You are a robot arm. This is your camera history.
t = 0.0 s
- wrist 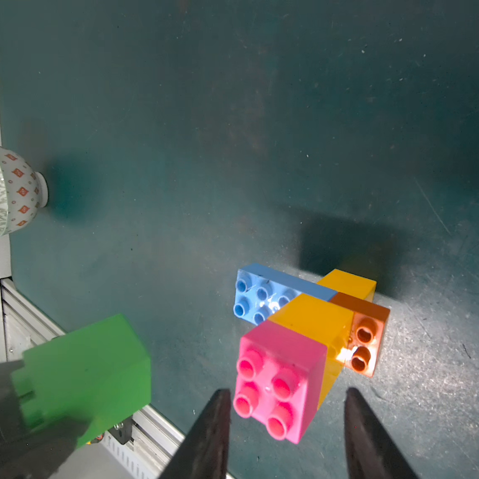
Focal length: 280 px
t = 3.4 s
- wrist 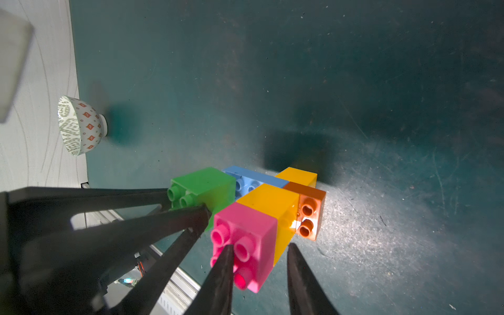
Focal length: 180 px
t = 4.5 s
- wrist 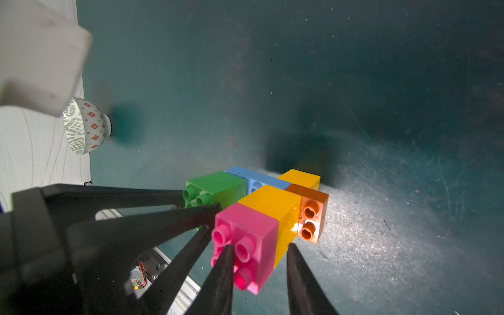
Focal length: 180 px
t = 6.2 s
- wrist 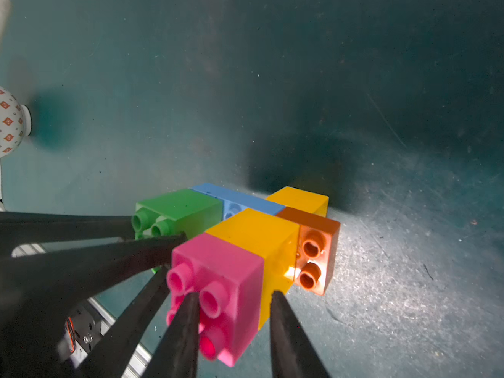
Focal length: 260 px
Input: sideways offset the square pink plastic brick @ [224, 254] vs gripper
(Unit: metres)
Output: 0.002 left
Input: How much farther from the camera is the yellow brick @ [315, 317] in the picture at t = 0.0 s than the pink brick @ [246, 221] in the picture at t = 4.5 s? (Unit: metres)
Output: 0.044
